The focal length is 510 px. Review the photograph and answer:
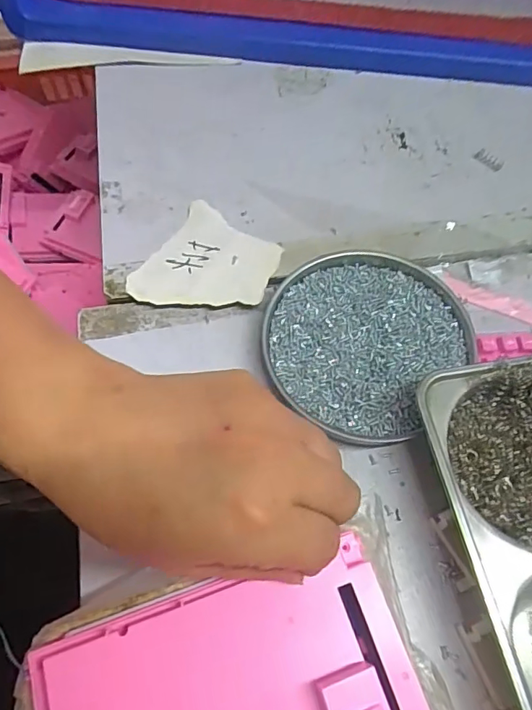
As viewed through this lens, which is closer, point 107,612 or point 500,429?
point 107,612

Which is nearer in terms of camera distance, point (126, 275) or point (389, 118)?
point (126, 275)

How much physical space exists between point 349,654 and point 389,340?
195 mm

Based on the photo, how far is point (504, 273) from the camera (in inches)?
14.96

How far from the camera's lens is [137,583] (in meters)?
0.253

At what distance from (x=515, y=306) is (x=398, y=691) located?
26.7 centimetres

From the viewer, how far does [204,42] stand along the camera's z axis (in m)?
0.477

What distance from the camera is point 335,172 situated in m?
0.415

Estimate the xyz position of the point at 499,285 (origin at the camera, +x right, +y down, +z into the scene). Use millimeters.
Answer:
(174, -52, 377)

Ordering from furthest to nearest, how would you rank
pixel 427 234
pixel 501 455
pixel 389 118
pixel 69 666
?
pixel 389 118 → pixel 427 234 → pixel 501 455 → pixel 69 666

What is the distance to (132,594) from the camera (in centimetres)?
24.9

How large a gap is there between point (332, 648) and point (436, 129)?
1.355 ft

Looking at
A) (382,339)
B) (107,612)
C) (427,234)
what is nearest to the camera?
(107,612)

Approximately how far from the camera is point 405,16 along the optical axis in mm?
480

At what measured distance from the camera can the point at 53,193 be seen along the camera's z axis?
897 millimetres

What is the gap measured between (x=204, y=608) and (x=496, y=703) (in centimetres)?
16.1

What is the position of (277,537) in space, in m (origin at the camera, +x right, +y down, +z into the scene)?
(0.004, 0.063, 0.175)

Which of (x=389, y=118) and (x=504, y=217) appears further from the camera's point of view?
(x=389, y=118)

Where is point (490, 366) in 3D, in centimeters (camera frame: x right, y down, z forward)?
(13.4, 0.7, 30.3)

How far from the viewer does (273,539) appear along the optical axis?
174 mm

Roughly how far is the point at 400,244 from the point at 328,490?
0.807ft

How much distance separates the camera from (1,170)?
82.9 centimetres

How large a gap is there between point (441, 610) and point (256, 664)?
0.398 feet
